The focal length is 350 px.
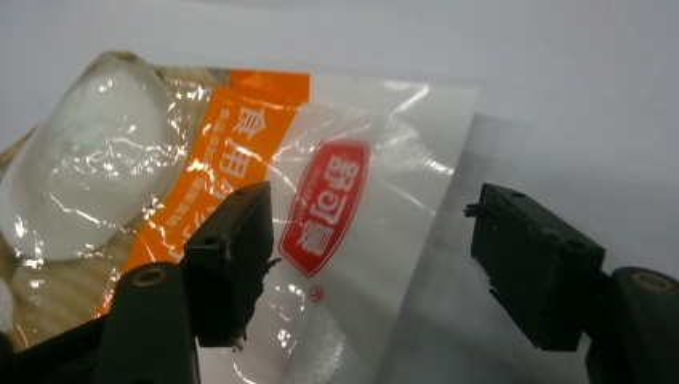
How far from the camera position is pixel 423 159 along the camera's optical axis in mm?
122

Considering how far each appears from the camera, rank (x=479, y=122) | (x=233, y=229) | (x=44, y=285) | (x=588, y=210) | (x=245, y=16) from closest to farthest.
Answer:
(x=233, y=229) → (x=588, y=210) → (x=479, y=122) → (x=44, y=285) → (x=245, y=16)

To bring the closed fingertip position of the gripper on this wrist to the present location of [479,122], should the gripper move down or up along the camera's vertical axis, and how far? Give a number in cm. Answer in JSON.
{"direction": "up", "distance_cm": 3.2}

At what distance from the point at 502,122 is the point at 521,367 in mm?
80

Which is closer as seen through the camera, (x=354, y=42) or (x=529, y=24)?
(x=529, y=24)

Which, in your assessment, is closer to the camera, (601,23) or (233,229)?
(233,229)

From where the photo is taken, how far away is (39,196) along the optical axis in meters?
0.162

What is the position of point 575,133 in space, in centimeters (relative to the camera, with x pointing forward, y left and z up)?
(11.6, -7.9, 1.9)

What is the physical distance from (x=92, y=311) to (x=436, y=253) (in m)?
0.134

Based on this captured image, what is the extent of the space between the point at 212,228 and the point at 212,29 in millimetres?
161

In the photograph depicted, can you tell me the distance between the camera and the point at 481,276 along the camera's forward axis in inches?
4.52

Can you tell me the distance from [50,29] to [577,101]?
33.4 cm

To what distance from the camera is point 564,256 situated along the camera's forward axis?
0.211 feet

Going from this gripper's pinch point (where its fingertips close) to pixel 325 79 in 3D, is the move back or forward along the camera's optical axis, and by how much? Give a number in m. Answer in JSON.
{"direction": "forward", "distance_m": 0.035}

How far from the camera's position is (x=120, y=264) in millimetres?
145

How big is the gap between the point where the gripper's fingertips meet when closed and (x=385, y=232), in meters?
0.013

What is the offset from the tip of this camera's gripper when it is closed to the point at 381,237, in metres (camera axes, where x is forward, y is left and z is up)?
(0.007, -0.006, -0.009)

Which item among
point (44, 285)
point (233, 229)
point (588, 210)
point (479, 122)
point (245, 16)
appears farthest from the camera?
point (245, 16)

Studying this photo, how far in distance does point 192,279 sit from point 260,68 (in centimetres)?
12.7

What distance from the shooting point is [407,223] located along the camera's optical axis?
11.9cm

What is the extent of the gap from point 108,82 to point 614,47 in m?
0.220

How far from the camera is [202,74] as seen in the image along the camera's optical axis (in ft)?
0.544

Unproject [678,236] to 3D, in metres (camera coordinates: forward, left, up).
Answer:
(0.097, -0.095, -0.012)

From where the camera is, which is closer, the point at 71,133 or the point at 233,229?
the point at 233,229

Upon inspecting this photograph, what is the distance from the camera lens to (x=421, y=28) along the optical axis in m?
0.152

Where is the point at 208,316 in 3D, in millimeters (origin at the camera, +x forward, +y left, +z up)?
(73, 27, -26)

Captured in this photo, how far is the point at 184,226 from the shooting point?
0.137 meters
